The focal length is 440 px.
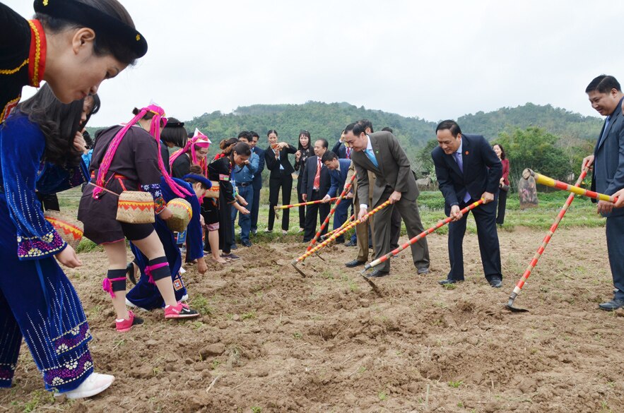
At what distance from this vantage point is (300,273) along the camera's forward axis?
222 inches

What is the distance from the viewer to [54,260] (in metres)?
2.35

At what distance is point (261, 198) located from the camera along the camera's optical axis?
20.1 meters

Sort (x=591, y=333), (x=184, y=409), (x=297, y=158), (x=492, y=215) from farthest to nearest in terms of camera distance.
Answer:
1. (x=297, y=158)
2. (x=492, y=215)
3. (x=591, y=333)
4. (x=184, y=409)

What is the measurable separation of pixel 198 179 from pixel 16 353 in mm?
2878

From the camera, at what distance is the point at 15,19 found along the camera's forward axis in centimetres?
146

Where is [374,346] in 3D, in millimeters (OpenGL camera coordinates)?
(457, -1022, -3203)

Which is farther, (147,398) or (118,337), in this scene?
(118,337)

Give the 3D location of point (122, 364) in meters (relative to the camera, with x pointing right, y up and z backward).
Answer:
(-1.26, -1.05, -2.93)

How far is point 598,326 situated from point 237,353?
293 centimetres

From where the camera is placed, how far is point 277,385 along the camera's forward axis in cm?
254

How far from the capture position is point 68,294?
7.89 ft

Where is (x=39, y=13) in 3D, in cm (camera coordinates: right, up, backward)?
(-101, 72, -164)

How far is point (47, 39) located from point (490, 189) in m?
4.61

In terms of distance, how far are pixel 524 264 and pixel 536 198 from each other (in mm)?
10942

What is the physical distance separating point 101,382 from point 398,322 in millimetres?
2198

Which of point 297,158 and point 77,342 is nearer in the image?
point 77,342

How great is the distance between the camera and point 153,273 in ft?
11.9

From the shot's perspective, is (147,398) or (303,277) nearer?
(147,398)

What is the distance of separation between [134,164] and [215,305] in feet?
5.37

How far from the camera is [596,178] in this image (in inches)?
179

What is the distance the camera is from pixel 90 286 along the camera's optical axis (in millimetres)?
5293

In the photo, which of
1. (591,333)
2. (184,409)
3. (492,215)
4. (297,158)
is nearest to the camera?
(184,409)
